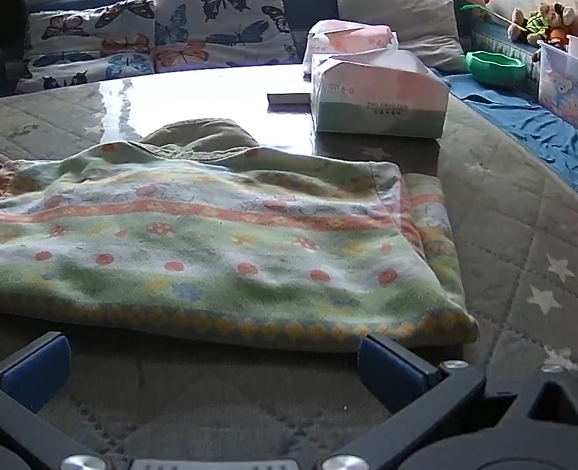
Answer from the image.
Looking through the camera, the surface at 80,452 is about 5.7 centimeters away.
In this image, the depth of the opened tissue box at pixel 380,98 is roughly 37.0 centimeters.
Depth-wise, the surface at 422,178 exceeds the surface at 174,303 by 11.3 centimeters.
Along the camera's viewing axis, the surface at 428,305 is 19.3 centimeters out.
The depth offset of the surface at 228,158 relative to the surface at 364,405 is 13.3 centimeters.
